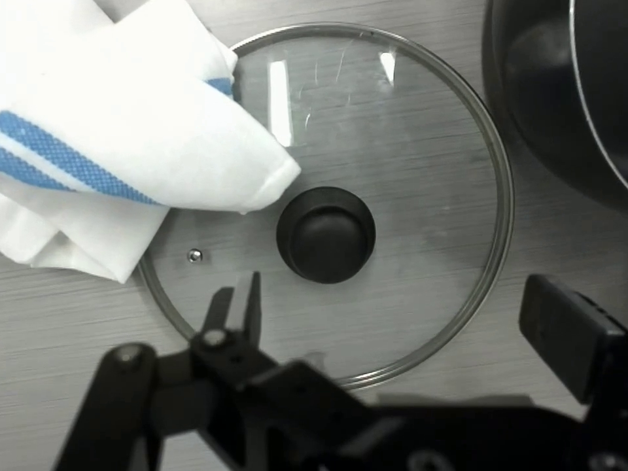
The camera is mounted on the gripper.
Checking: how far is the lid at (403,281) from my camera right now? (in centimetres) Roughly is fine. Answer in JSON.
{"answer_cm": 33}
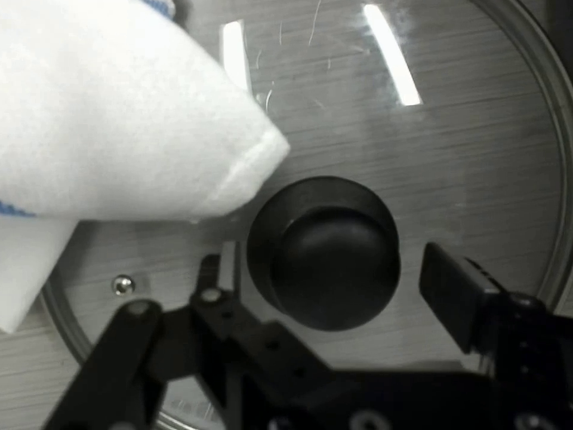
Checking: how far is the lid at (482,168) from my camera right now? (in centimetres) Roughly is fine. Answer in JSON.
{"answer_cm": 20}
